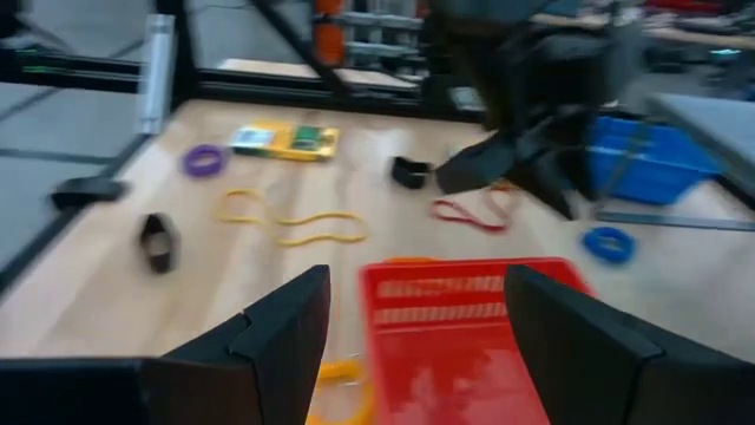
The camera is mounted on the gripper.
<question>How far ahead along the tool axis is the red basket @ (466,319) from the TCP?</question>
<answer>14.2 cm</answer>
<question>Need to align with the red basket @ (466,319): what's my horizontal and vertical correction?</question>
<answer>right by 5.4 cm and down by 11.7 cm</answer>
